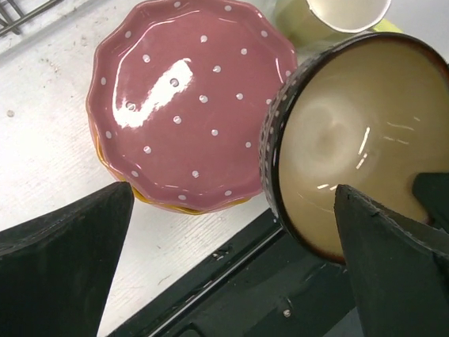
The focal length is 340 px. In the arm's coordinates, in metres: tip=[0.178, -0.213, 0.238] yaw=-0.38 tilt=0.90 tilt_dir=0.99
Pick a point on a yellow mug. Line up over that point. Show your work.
Yellow mug: pixel (333, 3)
Spot straight below the gripper: (195, 166)
Error right in the picture ≈ 0.119 m
Error up in the picture ≈ 0.149 m
Picture right, in the arm's axes = (cos(yaw), sin(yaw)) = (cos(-0.38), sin(-0.38)) = (0.929, -0.371)
Picture up, in the arm's axes = (-sin(yaw), cos(yaw)) = (0.371, 0.929)
Move = error right · picture right + error up · picture up = 0.119 · (0.929, -0.371) + 0.149 · (0.371, 0.929) = (0.166, 0.094) m
Goal = tip + move = (0.178, -0.213) + (0.166, 0.094) = (0.344, -0.119) m
Length of the move = √(0.166² + 0.094²) = 0.191 m
Lined up before moving (within 0.02 m)? 0.191 ≥ 0.02, so no
